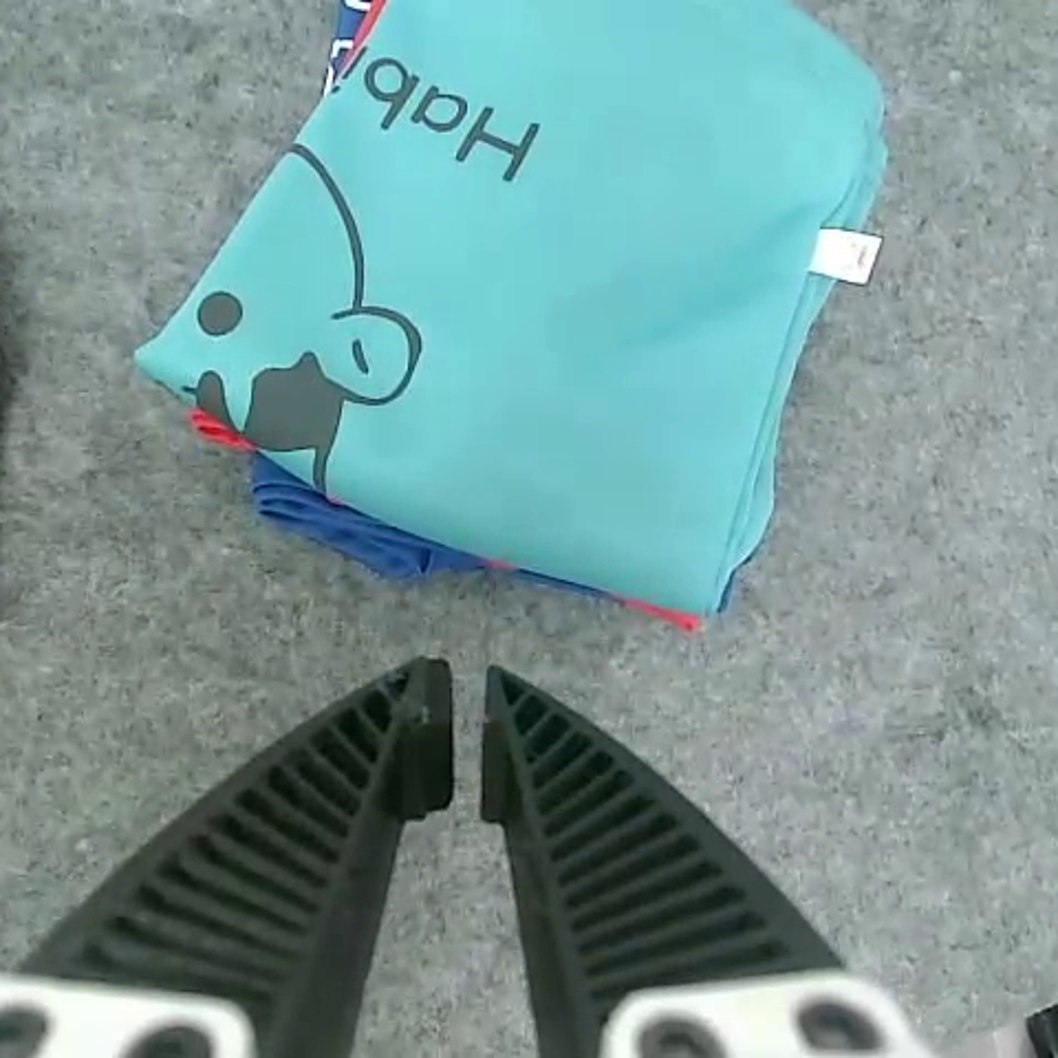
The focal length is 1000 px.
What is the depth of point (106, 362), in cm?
27.3
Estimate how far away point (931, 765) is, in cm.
32.1
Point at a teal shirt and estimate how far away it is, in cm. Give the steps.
Location: (547, 289)
Opposite edges: (276, 163), (793, 371)
Apparent span = sqrt((793 - 276)^2 + (371 - 163)^2) = 557 px
True span: about 13.4 cm
Depth = focal length * true span / apparent span = 1000 * 13.4 / 557 = 24.1 cm
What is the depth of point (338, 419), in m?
0.226
